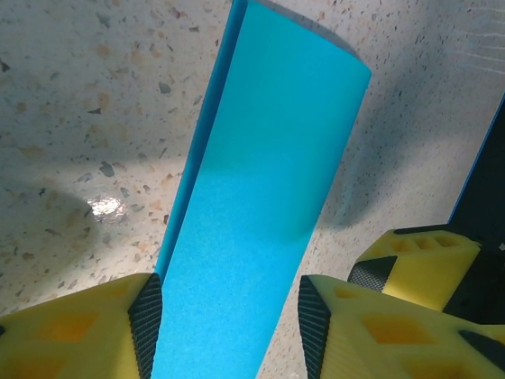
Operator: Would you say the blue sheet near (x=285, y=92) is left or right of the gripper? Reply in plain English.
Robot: In the photo, the blue sheet near (x=285, y=92) is found to the right of the gripper.
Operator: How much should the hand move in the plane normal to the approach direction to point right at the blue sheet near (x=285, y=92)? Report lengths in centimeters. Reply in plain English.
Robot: In the gripper frame, pointing the fingers straight at the blue sheet near (x=285, y=92) calls for a shift of 2.0 cm right and 3.6 cm up.
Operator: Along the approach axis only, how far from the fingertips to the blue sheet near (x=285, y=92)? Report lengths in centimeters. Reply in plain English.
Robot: Counting only the direction the gripper points, the blue sheet near (x=285, y=92) is ahead of the jaw tips by 6.1 cm.
